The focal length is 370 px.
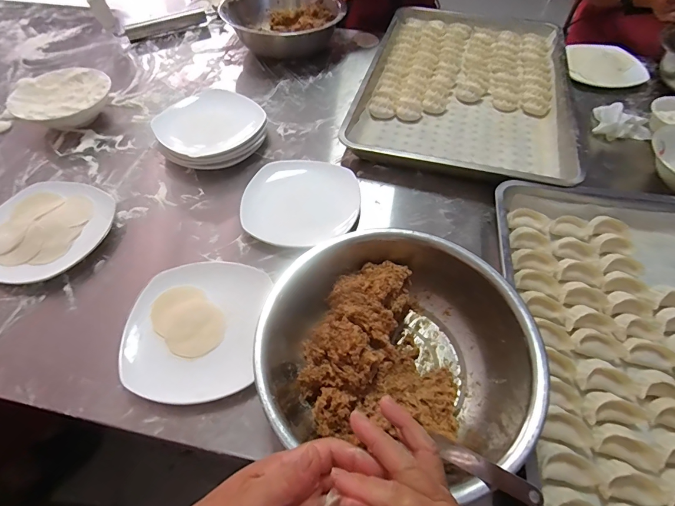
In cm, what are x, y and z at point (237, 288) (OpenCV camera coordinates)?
(-13.2, 4.6, 48.7)

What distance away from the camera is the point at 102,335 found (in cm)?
45.6

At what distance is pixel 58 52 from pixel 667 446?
4.265 ft

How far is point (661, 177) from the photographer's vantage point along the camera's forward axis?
0.600m

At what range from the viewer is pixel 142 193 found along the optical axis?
0.601 m

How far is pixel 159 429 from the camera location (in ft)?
1.299

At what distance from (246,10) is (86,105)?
0.448m

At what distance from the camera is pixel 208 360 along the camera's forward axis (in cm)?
43.2

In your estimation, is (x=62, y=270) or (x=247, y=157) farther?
(x=247, y=157)

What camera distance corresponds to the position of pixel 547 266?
0.491 m

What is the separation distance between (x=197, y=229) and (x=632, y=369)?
594mm

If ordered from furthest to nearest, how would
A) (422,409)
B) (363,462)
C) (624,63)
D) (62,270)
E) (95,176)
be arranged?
(624,63), (95,176), (62,270), (422,409), (363,462)

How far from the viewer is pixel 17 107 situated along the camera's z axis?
644mm

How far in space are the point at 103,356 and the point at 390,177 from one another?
48.4cm

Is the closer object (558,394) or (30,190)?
(558,394)

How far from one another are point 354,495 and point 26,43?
1.216 m

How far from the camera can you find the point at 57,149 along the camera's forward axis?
66.2 centimetres

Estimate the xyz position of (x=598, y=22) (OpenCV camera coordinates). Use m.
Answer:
(0.662, -0.585, 0.931)

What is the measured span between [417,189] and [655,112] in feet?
1.573

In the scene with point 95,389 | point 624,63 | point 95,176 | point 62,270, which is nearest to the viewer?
point 95,389

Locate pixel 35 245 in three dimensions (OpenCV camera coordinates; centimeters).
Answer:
(-42.3, -1.0, 51.3)

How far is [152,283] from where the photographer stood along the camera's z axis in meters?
0.480

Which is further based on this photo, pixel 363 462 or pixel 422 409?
pixel 422 409
